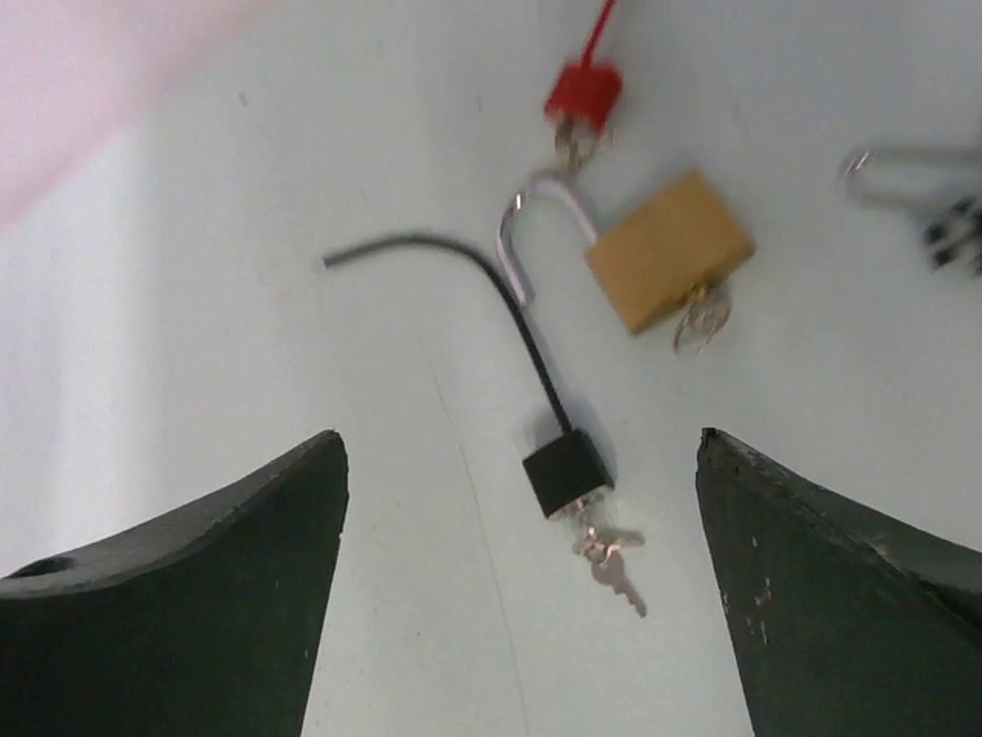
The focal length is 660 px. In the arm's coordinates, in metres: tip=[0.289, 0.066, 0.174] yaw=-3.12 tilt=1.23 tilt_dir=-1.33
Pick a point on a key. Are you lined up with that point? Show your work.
Key: pixel (613, 566)
Where the gripper would land if lowered straight down: (722, 498)
Gap right in the image: about -0.052 m
Gap up in the image: about -0.028 m
Image right, in the arm's axes = (cos(yaw), sin(yaw)) = (cos(-3.12), sin(-3.12)) = (-1.000, -0.022)
Image up, in the arm's axes = (-sin(yaw), cos(yaw)) = (0.022, -1.000)
Move = gap right * image right + gap up * image up = -0.052 * (-1.000, -0.022) + (-0.028) * (0.022, -1.000) = (0.051, 0.029) m
Goal = tip + move = (0.289, 0.066) + (0.051, 0.029) = (0.340, 0.095) m
Length of the move = sqrt(0.051^2 + 0.029^2) = 0.059 m
Lined up (within 0.02 m)? 0.059 >= 0.02, so no
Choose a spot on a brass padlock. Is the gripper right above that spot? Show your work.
Brass padlock: pixel (668, 250)
Where the gripper would land if lowered straight down: (722, 498)
Gap right in the image: about -0.010 m
Gap up in the image: about 0.109 m
Image right, in the arm's axes = (cos(yaw), sin(yaw)) = (cos(-3.12), sin(-3.12)) = (-1.000, -0.022)
Image up, in the arm's axes = (-sin(yaw), cos(yaw)) = (0.022, -1.000)
Move = gap right * image right + gap up * image up = -0.010 * (-1.000, -0.022) + 0.109 * (0.022, -1.000) = (0.012, -0.109) m
Goal = tip + move = (0.289, 0.066) + (0.012, -0.109) = (0.301, -0.043) m
Length of the move = sqrt(0.012^2 + (-0.109)^2) = 0.110 m
Lined up (within 0.02 m)? 0.110 >= 0.02, so no
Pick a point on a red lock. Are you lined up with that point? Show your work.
Red lock: pixel (584, 91)
Where the gripper would land if lowered straight down: (722, 498)
Gap right in the image: about -0.048 m
Gap up in the image: about 0.207 m
Image right, in the arm's axes = (cos(yaw), sin(yaw)) = (cos(-3.12), sin(-3.12)) = (-1.000, -0.022)
Image up, in the arm's axes = (-sin(yaw), cos(yaw)) = (0.022, -1.000)
Move = gap right * image right + gap up * image up = -0.048 * (-1.000, -0.022) + 0.207 * (0.022, -1.000) = (0.053, -0.206) m
Goal = tip + move = (0.289, 0.066) + (0.053, -0.206) = (0.342, -0.140) m
Length of the move = sqrt(0.053^2 + (-0.206)^2) = 0.213 m
Lined up (within 0.02 m)? 0.213 >= 0.02, so no
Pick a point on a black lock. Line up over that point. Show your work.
Black lock: pixel (570, 471)
Where the gripper would land if lowered straight down: (722, 498)
Gap right in the image: about -0.065 m
Gap up in the image: about 0.014 m
Image right, in the arm's axes = (cos(yaw), sin(yaw)) = (cos(-3.12), sin(-3.12)) = (-1.000, -0.022)
Image up, in the arm's axes = (-sin(yaw), cos(yaw)) = (0.022, -1.000)
Move = gap right * image right + gap up * image up = -0.065 * (-1.000, -0.022) + 0.014 * (0.022, -1.000) = (0.065, -0.013) m
Goal = tip + move = (0.289, 0.066) + (0.065, -0.013) = (0.354, 0.053) m
Length of the move = sqrt(0.065^2 + (-0.013)^2) = 0.066 m
Lined up before moving (within 0.02 m)? 0.066 >= 0.02, so no
